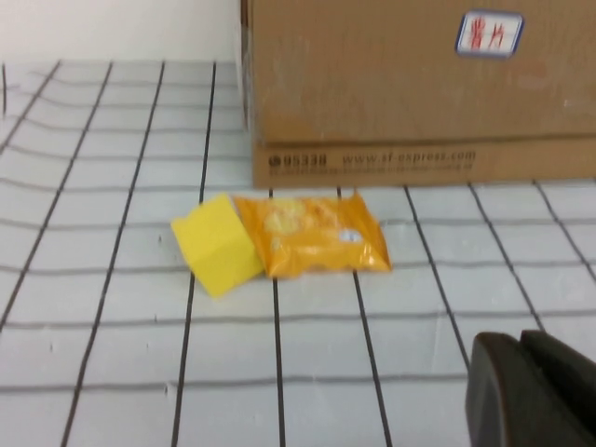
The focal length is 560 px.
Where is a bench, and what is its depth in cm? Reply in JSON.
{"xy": [112, 355], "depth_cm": 29.3}
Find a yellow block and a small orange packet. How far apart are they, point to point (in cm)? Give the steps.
Yellow block: at (216, 245), depth ≈ 30.6 cm
Small orange packet: at (313, 236), depth ≈ 32.8 cm
Gap across the image ≈ 5.4 cm
Depth gap = 32.8 − 30.6 = 2.2 cm
Total distance = √(gap across the image² + depth gap²) = √(5.4² + 2.2²) = 5.8 cm
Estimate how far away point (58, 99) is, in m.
0.498
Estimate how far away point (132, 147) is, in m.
0.445
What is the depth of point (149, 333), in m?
0.304
